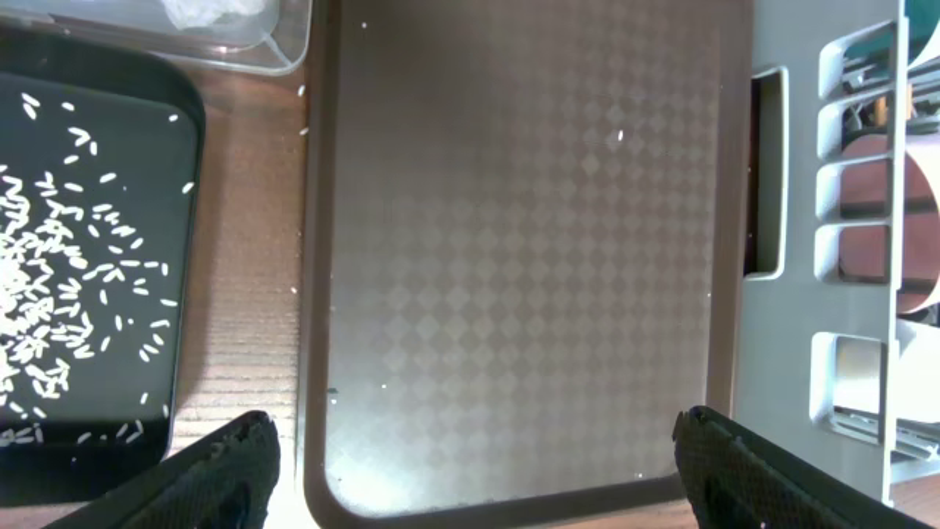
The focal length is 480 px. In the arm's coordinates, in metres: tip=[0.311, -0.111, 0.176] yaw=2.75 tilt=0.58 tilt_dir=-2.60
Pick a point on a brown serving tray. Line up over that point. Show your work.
Brown serving tray: pixel (523, 243)
Where the gripper would land: (351, 324)
Error right in the picture ≈ 0.105 m
Error up in the picture ≈ 0.048 m
Picture right, in the arm's axes = (cos(yaw), sin(yaw)) = (cos(2.75), sin(2.75)) = (-0.924, 0.382)
Picture up, in the arm's axes = (-sin(yaw), cos(yaw)) = (-0.382, -0.924)
Move = error right × picture right + error up × picture up = 0.105 × (-0.924, 0.382) + 0.048 × (-0.382, -0.924) = (-0.115, -0.004) m
Goal = tip + move = (0.311, -0.111) + (-0.115, -0.004) = (0.196, -0.115) m
Distance to move = √((-0.115)² + (-0.004)²) = 0.115 m
Lined up to begin with (within 0.02 m)? 0.115 ≥ 0.02, so no
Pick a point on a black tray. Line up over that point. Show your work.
Black tray: pixel (109, 90)
Where the gripper would land: (351, 324)
Error right in the picture ≈ -0.113 m
Error up in the picture ≈ 0.114 m
Picture right, in the arm's axes = (cos(yaw), sin(yaw)) = (cos(2.75), sin(2.75)) = (-0.924, 0.382)
Picture up, in the arm's axes = (-sin(yaw), cos(yaw)) = (-0.382, -0.924)
Move = error right × picture right + error up × picture up = -0.113 × (-0.924, 0.382) + 0.114 × (-0.382, -0.924) = (0.061, -0.149) m
Goal = tip + move = (0.311, -0.111) + (0.061, -0.149) = (0.372, -0.260) m
Distance to move = √(0.061² + (-0.149)²) = 0.161 m
Lined up to begin with (within 0.02 m)? 0.161 ≥ 0.02, so no
